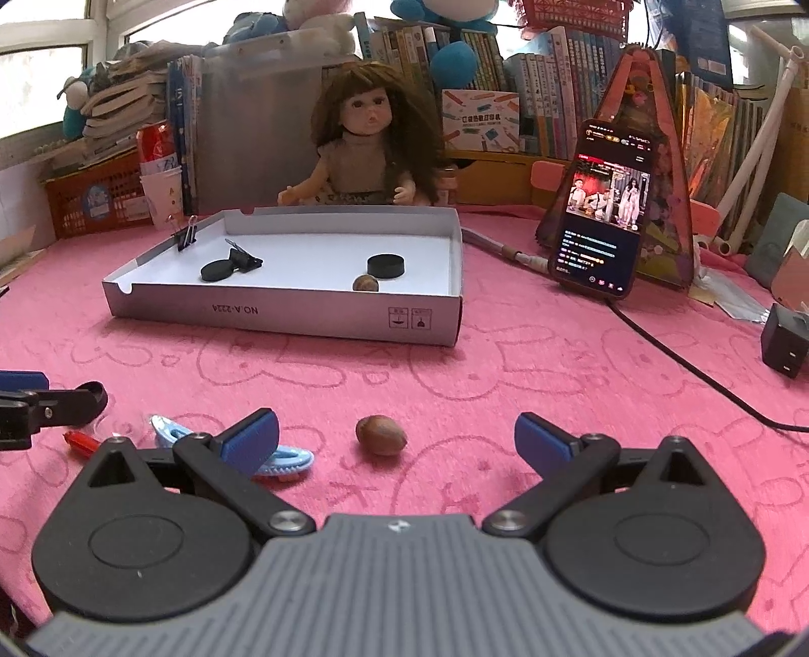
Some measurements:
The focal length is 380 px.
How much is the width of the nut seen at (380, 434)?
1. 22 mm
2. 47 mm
1
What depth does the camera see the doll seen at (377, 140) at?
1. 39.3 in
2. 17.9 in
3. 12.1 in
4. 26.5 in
2
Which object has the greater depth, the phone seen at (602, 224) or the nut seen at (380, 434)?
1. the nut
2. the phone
2
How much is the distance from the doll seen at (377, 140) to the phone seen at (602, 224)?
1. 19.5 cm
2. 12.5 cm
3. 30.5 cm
3
